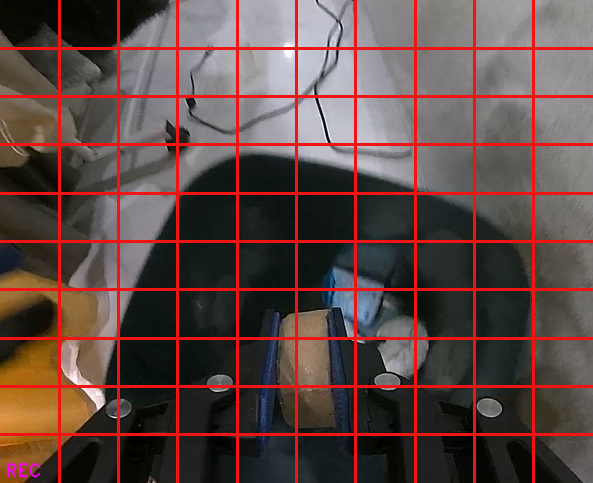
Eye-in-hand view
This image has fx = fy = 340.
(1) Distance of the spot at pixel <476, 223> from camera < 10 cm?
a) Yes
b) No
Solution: b
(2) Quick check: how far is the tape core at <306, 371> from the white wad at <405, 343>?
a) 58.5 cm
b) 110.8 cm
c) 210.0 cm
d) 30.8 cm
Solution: d
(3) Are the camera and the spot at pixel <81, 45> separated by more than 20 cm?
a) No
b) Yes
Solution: b
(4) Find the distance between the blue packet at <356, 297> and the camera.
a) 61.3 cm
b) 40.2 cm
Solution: b
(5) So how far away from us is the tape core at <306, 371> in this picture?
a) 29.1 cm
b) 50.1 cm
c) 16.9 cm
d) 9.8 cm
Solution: d
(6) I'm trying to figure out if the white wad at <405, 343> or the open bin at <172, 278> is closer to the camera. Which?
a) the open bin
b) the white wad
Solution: a
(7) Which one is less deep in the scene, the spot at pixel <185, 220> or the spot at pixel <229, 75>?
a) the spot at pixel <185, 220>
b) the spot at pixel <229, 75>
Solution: a
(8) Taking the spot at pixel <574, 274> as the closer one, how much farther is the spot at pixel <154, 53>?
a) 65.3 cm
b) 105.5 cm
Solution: a
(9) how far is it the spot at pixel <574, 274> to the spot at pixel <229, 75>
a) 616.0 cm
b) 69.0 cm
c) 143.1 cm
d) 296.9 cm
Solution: b
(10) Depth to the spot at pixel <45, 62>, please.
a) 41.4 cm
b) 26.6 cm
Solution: a
